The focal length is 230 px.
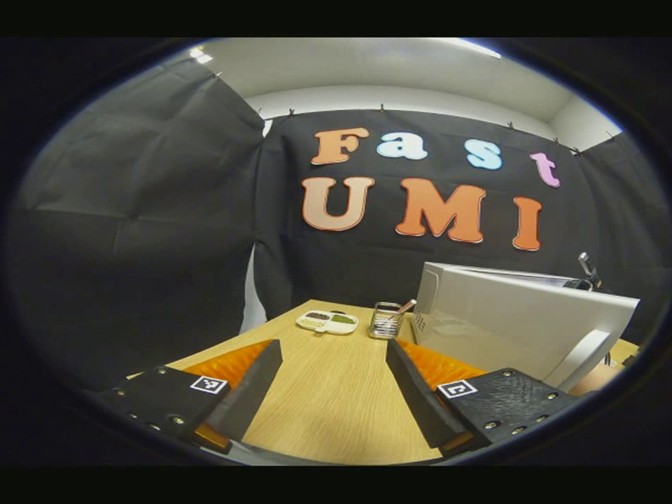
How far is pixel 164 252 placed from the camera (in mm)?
606

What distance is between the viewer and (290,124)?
1057 millimetres

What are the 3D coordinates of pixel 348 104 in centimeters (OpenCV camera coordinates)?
(8.0, -97.9, 104.3)

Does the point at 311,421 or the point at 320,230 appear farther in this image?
the point at 320,230

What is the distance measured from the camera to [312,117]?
102.6 centimetres

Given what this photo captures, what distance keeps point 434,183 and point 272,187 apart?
77.3cm

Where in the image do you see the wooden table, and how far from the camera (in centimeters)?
(325, 400), 26.5 centimeters

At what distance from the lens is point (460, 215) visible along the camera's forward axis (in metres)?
0.788

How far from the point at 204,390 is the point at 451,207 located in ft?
3.083

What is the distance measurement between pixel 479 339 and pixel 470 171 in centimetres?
82.0

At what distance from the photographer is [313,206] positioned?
0.980 metres

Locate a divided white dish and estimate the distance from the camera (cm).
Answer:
[327,321], 61.9 cm

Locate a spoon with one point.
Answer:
(408, 306)

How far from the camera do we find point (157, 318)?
57.7cm

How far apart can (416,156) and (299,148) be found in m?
0.575

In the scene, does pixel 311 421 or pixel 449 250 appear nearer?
pixel 311 421

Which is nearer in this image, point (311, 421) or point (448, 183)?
point (311, 421)

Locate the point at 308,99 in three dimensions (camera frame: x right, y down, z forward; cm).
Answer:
(-17.2, -111.5, 112.1)

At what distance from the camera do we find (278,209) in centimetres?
108.0

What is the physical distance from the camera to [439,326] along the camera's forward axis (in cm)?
38.5
